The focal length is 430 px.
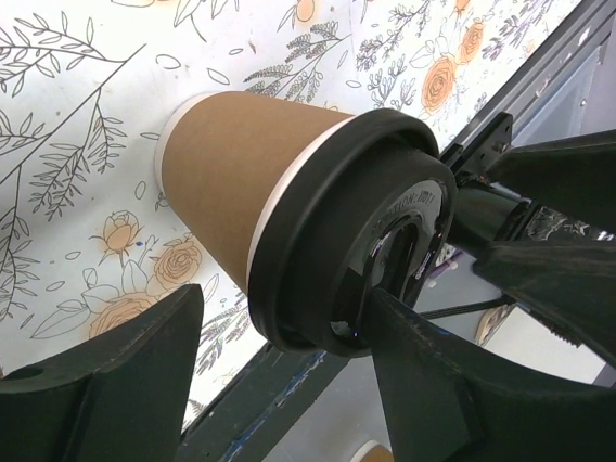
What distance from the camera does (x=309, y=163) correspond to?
0.119 m

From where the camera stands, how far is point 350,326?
0.139 m

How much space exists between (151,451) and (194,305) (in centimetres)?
5.2

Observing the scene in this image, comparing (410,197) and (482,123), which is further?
(482,123)

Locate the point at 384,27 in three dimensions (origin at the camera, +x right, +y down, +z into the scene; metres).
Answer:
(0.043, -0.115, 0.246)

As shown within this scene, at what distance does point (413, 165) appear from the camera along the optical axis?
0.125 metres

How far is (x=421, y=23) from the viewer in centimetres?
26.7

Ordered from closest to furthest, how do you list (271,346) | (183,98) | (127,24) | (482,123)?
(127,24) < (183,98) < (271,346) < (482,123)

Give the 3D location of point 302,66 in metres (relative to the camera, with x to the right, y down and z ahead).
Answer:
(-0.003, -0.083, 0.218)

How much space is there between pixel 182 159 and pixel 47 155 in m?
0.049

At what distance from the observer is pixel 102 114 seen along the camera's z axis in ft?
0.524

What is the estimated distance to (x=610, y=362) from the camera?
11.8 centimetres

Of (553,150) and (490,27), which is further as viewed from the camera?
(490,27)

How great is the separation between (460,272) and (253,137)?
0.443m

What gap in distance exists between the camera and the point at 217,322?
0.849 ft

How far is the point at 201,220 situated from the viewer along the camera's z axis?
150mm

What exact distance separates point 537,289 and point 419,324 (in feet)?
0.110

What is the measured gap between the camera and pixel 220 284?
0.807 feet

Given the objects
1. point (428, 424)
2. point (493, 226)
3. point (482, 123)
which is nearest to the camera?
point (428, 424)

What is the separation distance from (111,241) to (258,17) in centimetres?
11.9

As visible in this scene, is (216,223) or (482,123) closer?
(216,223)

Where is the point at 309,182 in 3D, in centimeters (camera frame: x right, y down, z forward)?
(0.0, -1.3, 11.6)

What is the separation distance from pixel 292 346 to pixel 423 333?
5.3 centimetres
